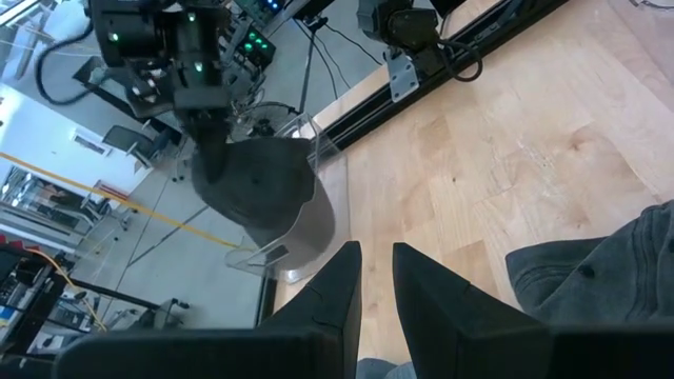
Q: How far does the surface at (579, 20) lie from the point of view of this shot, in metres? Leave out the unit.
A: 0.417
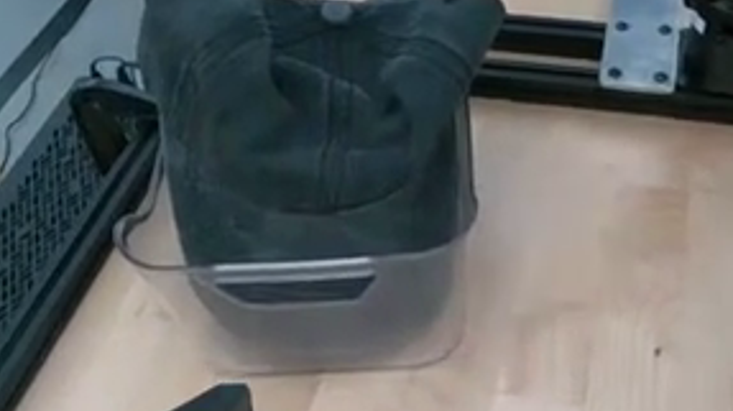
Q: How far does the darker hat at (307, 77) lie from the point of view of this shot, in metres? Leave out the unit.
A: 0.433
